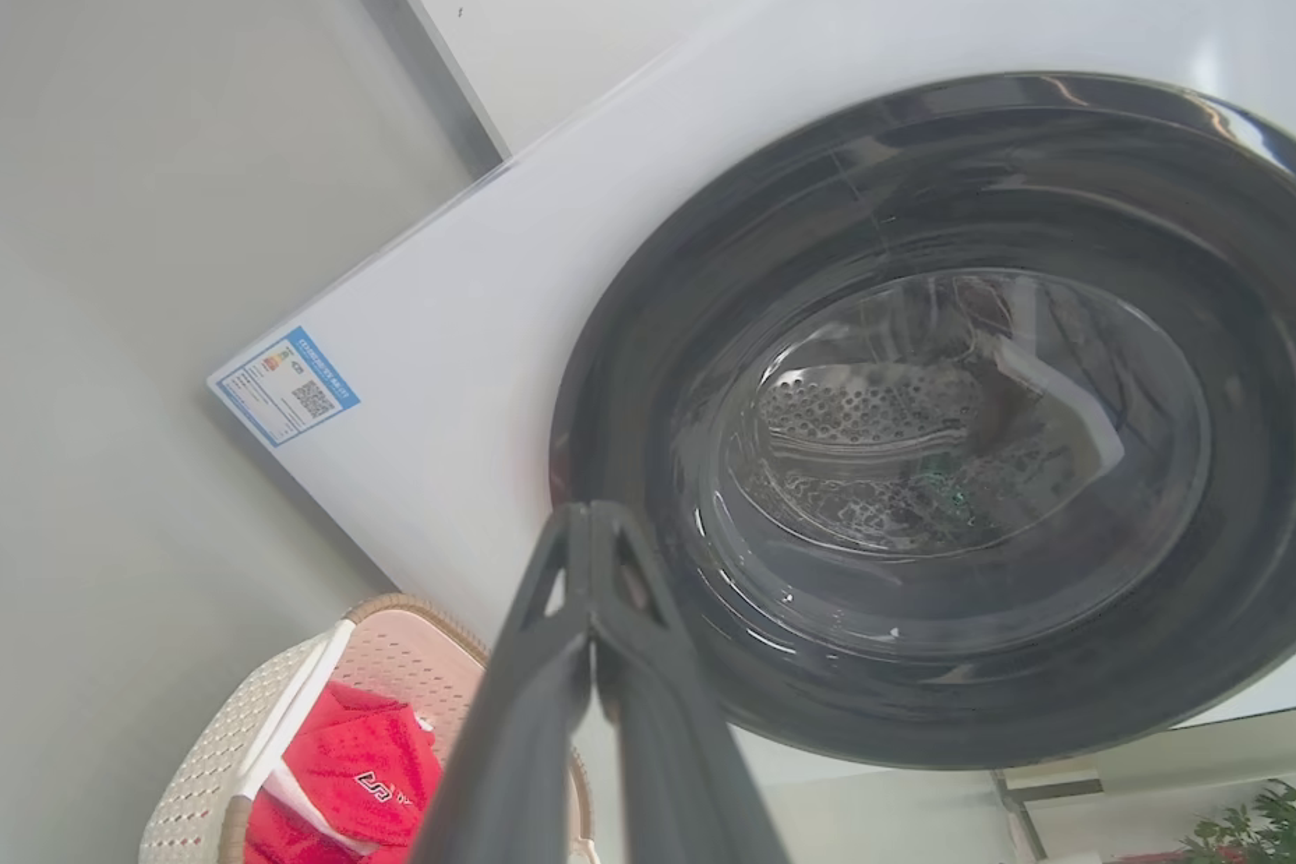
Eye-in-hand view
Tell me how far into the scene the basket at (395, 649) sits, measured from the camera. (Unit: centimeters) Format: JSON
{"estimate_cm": 53.7}
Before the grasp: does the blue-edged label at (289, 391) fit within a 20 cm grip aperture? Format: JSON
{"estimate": true}
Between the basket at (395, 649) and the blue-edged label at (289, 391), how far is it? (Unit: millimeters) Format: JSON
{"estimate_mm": 219}
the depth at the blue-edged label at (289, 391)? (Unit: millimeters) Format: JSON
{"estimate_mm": 536}
